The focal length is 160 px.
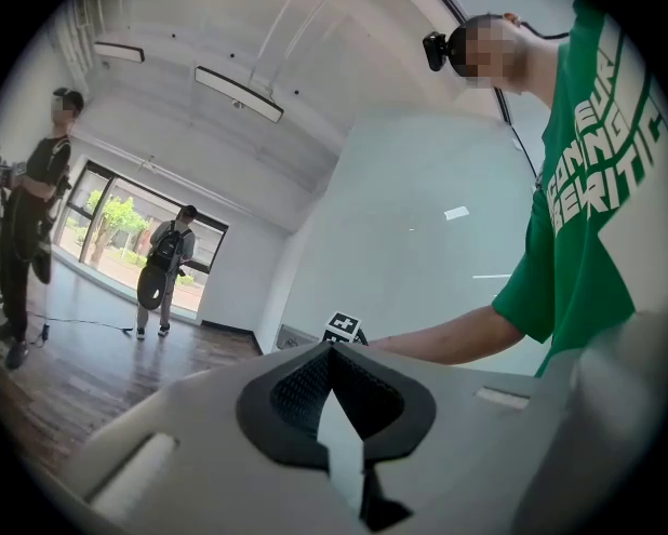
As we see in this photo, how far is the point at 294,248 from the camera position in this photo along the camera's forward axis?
8.612 feet

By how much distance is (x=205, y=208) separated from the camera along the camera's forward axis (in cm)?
234.9

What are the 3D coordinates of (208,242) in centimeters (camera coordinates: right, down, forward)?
(-228.4, -44.0, 250.7)

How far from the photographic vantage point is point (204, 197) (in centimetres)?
231.9

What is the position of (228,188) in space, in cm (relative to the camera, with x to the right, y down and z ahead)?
(-184.0, -137.1, 237.7)

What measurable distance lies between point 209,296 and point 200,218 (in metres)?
1.405

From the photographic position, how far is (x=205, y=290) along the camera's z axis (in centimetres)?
236.8

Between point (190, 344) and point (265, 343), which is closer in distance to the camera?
point (190, 344)

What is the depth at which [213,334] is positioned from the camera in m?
2.180

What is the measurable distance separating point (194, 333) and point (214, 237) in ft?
5.525

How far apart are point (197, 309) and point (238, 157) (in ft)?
9.402

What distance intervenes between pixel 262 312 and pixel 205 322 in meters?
1.023

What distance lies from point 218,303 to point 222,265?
2.188ft

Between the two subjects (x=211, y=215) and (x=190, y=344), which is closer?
(x=190, y=344)

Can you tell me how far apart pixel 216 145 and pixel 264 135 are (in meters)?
0.940

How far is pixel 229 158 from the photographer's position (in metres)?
2.330

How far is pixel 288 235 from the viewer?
313.3cm

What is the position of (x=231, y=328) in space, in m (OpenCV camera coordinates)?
(-1.828, 1.100, 2.562)

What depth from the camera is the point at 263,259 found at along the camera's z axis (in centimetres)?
287.6

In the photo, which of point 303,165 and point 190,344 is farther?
point 303,165

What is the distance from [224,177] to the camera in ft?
7.617
